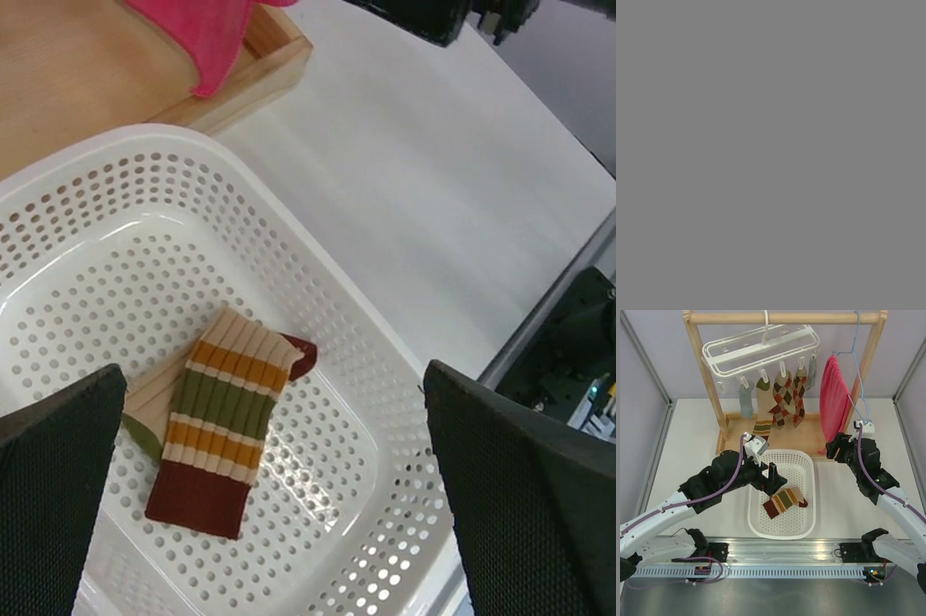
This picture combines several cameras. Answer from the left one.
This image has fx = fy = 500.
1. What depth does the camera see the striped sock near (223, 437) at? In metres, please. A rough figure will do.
Estimated at 0.36 m.
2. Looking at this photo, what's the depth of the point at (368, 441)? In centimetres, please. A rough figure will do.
Roughly 41 cm from the viewpoint.
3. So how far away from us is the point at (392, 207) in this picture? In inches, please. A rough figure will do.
I'd say 20 in.
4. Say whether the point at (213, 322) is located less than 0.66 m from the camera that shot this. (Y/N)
Y
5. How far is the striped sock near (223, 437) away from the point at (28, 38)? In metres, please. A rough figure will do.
I'd say 0.38 m.
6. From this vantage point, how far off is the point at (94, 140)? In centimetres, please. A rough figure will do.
Close to 32 cm.
